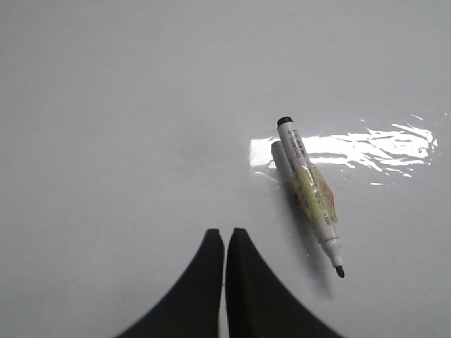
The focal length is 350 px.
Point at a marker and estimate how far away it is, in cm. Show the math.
Position in the image: (312, 191)
Edge pixels: (299, 204), (329, 188)
Apparent size = √((329 − 299)² + (204 − 188)²) = 34 px
Real size ≈ 2.7 cm
Depth = focal length × real size ÷ apparent size = 350 × 2.7 ÷ 34 = 27.8 cm
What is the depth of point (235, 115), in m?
0.324
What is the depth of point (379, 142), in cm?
31.3
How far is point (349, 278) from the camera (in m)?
0.259
